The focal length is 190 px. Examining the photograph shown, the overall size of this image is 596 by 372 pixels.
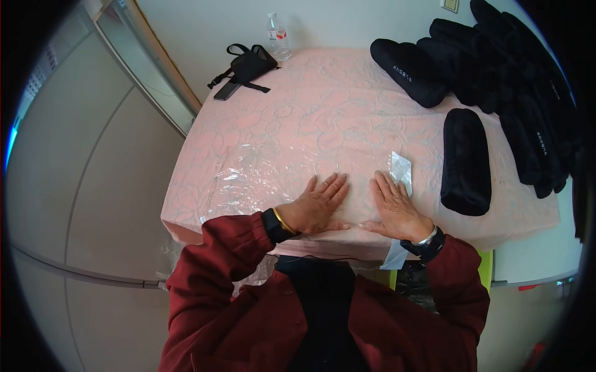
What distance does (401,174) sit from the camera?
396 millimetres

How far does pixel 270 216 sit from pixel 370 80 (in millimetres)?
561

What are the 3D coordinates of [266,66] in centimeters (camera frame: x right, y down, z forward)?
(-11.8, -49.2, 60.8)

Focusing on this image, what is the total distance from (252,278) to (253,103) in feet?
2.805

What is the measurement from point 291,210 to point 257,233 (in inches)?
2.76

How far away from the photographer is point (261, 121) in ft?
1.706

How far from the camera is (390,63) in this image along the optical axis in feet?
1.492

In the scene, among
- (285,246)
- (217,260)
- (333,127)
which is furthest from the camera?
(285,246)

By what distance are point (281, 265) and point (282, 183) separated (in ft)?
0.849

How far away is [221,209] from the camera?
1.419ft

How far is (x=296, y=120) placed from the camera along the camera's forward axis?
50.4 cm

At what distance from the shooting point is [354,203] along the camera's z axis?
1.293 feet

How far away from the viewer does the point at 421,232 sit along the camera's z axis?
10.81 inches

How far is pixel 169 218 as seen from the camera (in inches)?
17.81

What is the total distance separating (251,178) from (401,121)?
1.431ft

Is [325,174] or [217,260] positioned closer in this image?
[217,260]

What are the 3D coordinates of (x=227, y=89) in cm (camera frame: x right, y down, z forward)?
(-26.4, -40.0, 60.5)

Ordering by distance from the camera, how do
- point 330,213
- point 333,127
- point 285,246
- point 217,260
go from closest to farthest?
point 217,260 → point 330,213 → point 333,127 → point 285,246

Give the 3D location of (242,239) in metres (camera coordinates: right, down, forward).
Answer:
(-0.084, 0.070, 0.285)

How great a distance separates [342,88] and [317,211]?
1.402 feet

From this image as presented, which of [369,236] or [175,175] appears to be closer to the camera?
[369,236]

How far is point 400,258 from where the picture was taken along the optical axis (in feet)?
1.186

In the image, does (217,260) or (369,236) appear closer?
(217,260)
